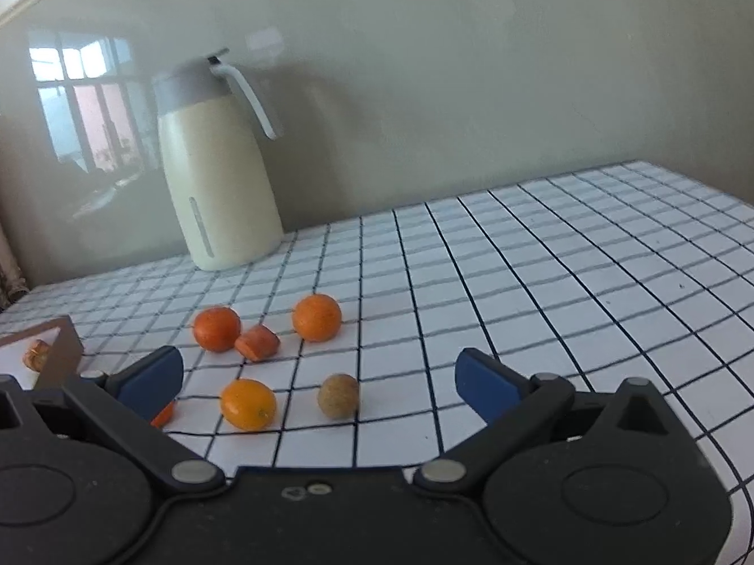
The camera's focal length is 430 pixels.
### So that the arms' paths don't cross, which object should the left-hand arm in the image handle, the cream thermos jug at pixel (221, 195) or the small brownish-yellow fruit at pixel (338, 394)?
the cream thermos jug

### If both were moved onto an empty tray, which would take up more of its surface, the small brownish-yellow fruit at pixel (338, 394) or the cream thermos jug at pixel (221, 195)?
the cream thermos jug

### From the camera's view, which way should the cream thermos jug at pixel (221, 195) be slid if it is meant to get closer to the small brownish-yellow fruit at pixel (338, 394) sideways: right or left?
right

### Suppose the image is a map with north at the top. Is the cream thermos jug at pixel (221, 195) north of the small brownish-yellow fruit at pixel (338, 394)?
yes

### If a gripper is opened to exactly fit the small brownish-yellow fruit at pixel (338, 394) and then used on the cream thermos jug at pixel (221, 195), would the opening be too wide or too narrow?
too narrow

